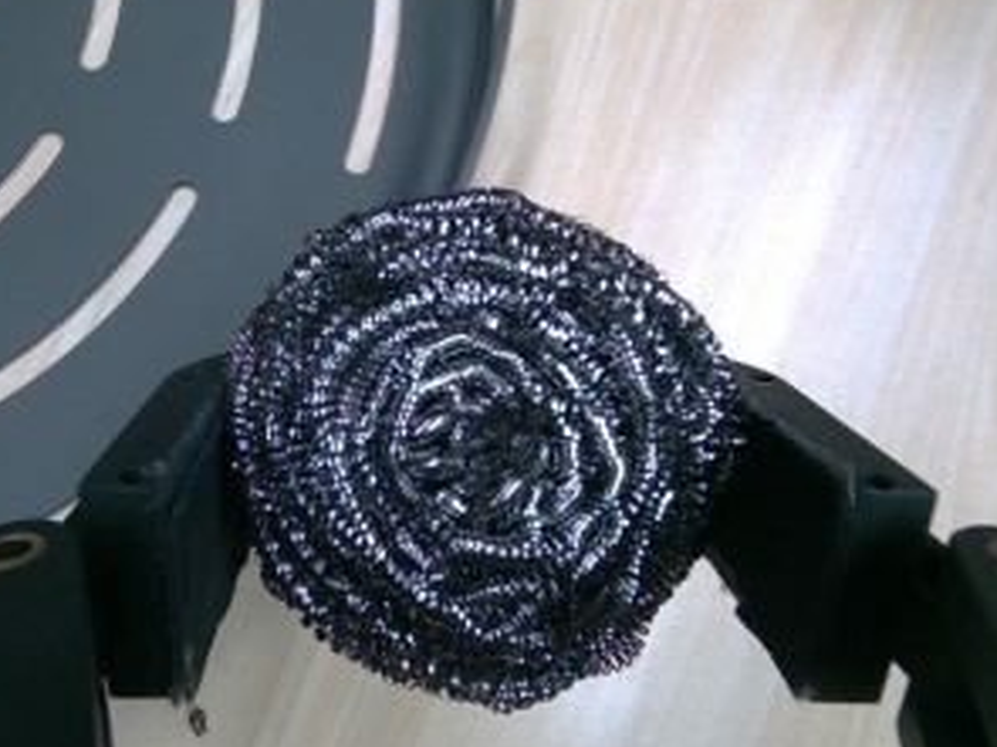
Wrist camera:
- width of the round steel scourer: 5.5 cm
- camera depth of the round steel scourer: 7.8 cm
